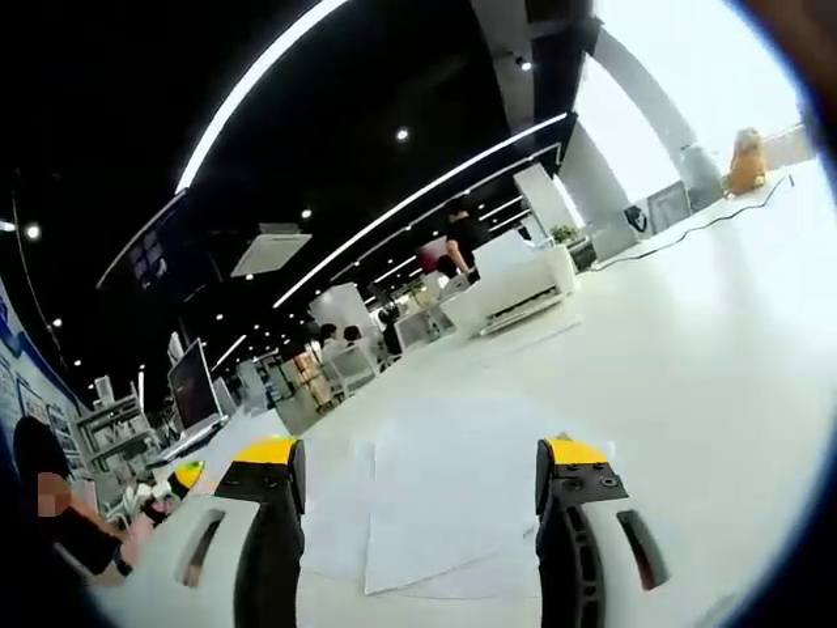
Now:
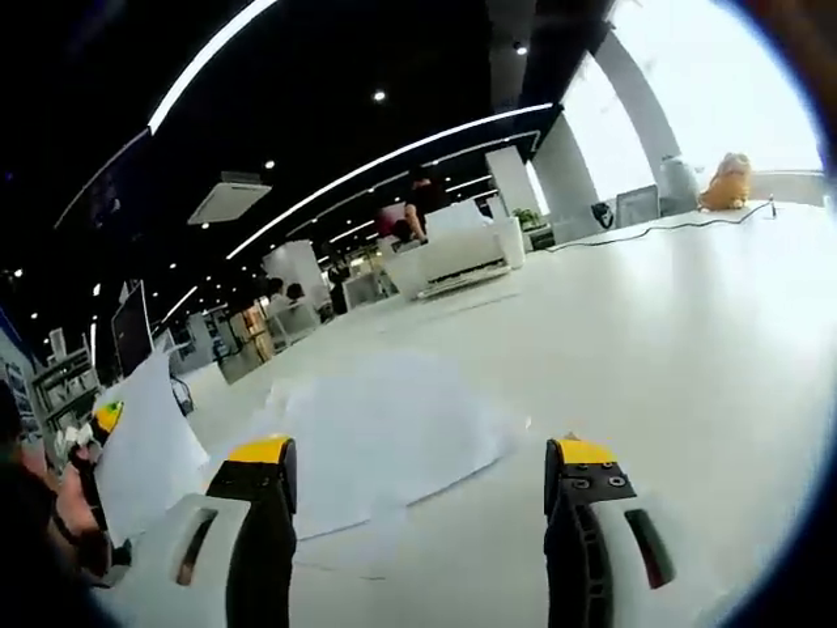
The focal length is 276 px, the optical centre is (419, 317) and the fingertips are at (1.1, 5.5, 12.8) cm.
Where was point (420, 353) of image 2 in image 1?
[490, 394]
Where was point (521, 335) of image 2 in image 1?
[591, 366]
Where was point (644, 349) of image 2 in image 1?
[700, 366]
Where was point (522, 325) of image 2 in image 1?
[590, 355]
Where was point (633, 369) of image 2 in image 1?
[692, 384]
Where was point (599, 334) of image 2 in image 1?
[660, 355]
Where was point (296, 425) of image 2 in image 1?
[374, 475]
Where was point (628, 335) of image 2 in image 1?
[685, 352]
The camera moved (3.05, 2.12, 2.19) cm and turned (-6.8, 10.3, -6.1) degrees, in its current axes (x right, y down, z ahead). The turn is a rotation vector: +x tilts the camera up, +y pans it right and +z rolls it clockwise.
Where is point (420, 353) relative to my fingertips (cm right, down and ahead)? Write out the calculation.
In image 1: (490, 394)
Lens distortion: too large to triangulate
Depth by eye ≈ 36.6 cm
Right of the camera = (x − centre x) × depth ÷ focal length = (420 − 419) × 36.6 ÷ 276 = 0.1 cm
Down from the camera = (y − centre y) × depth ÷ focal length = (353 − 317) × 36.6 ÷ 276 = 4.8 cm
From the fingertips = (right, down, depth) − fingertips = (0.1, 4.8, 36.6) − (1.1, 5.5, 12.8) = (-1.0, -0.7, 23.8) cm
Would the fingertips close on that exact spot? no
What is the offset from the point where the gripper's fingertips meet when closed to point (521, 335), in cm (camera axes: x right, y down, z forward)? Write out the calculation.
In image 1: (591, 366)
Lens distortion: too large to triangulate
Depth by eye ≈ 29.9 cm
Right of the camera ≈ 11.6 cm
Down from the camera ≈ 2.0 cm
From the fingertips = (right, down, depth) − fingertips = (11.6, 2.0, 29.9) − (1.1, 5.5, 12.8) = (10.5, -3.5, 17.1) cm
Would the fingertips close on that exact spot? no
